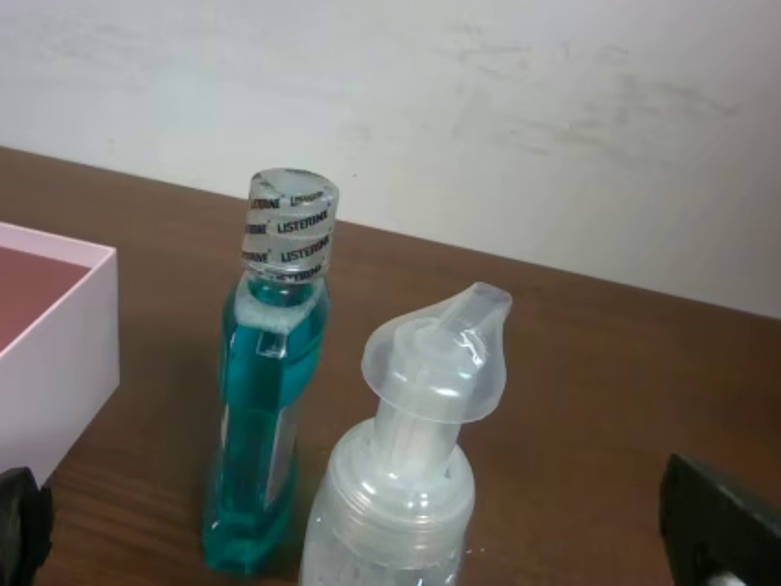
| L/R of the teal mouthwash bottle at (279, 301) w.r.t. gripper | Left. |
| forward reach from the jaw tips to the teal mouthwash bottle | 4.6 inches. |
